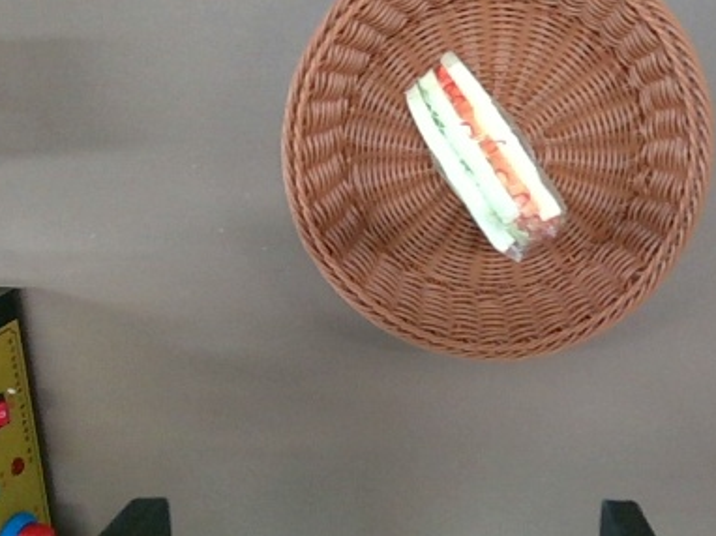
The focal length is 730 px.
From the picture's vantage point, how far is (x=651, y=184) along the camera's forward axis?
50.6 centimetres

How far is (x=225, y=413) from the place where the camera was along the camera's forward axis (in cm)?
63.7

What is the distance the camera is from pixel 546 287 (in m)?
0.548

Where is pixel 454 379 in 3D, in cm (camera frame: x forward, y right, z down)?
(59.8, 8.1, 9.3)

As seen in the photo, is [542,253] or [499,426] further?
[499,426]

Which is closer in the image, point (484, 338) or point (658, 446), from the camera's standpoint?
point (484, 338)

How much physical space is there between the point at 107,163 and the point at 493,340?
1.072 feet

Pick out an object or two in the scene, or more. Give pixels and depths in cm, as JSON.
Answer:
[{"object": "sandwich", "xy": [484, 154], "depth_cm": 45.0}, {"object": "reddish-brown wicker basket", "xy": [345, 231], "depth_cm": 54.4}]

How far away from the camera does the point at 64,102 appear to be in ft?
1.903

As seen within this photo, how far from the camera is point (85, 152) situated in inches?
23.17

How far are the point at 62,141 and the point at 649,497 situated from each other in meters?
0.562

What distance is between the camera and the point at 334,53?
0.493m

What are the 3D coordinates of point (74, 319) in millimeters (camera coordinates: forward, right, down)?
(632, -232, 43)

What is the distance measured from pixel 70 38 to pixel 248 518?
422 millimetres

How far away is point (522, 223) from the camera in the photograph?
42.5 cm

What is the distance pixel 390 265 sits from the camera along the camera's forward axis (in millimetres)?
557

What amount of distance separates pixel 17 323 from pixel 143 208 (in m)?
0.144

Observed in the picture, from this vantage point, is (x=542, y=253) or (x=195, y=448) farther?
(x=195, y=448)
